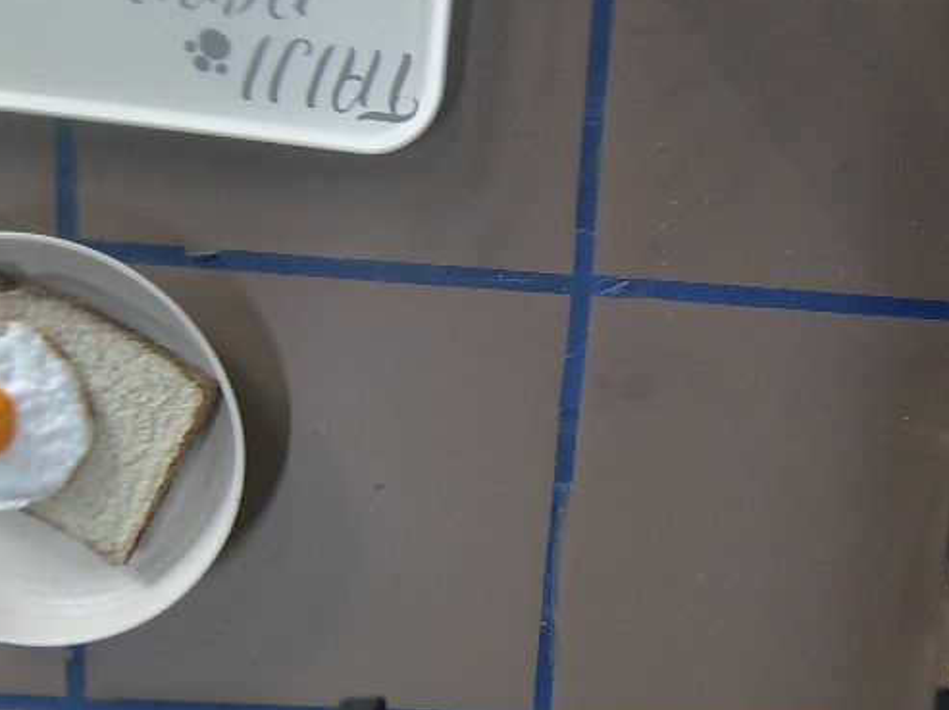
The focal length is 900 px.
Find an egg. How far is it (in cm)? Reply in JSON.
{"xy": [31, 422], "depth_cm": 41.0}
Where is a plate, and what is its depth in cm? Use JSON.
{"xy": [39, 589], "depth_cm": 44.8}
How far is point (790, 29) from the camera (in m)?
0.421
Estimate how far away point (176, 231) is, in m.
0.425
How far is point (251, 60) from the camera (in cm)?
40.9
